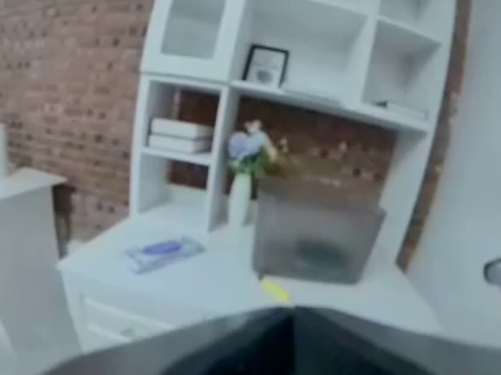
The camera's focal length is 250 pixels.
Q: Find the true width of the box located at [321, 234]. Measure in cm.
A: 32.9cm.
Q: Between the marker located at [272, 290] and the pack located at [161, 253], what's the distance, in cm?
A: 31.6cm.
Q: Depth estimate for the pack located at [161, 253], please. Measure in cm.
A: 61.3cm.
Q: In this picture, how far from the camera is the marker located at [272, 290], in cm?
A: 59.8cm.
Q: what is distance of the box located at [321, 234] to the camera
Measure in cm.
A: 62.7cm.
